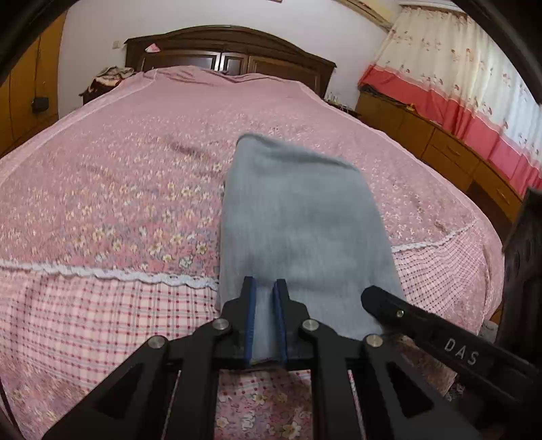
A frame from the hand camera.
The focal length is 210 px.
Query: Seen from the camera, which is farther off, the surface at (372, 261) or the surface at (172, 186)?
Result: the surface at (172, 186)
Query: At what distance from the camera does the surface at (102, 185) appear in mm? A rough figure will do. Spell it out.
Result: one hundred sixty-eight millimetres
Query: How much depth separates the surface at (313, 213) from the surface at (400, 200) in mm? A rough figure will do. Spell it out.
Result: one hundred nine millimetres
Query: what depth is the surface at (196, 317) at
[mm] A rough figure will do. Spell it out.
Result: one hundred seven millimetres
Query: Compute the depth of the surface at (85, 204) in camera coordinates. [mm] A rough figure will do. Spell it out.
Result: one hundred forty-four millimetres
